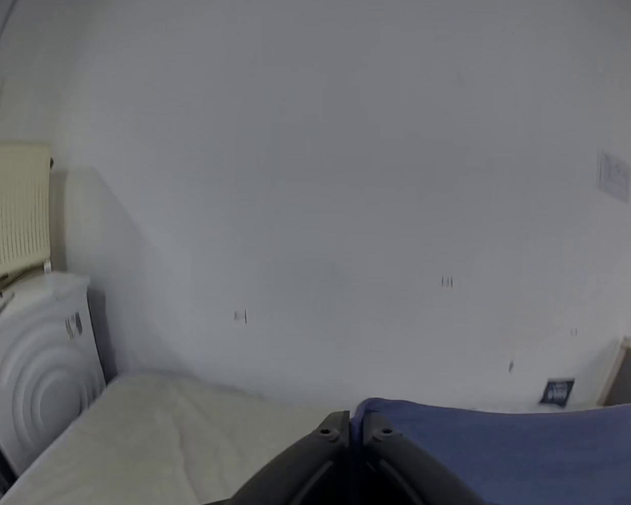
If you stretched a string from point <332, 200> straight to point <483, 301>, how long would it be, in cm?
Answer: 58.0 cm
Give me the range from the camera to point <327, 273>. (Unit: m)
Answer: 0.877 m
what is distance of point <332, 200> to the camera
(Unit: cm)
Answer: 84.5 cm
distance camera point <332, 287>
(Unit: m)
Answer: 0.882 m
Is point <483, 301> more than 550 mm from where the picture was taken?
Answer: yes
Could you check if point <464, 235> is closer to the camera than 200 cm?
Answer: yes
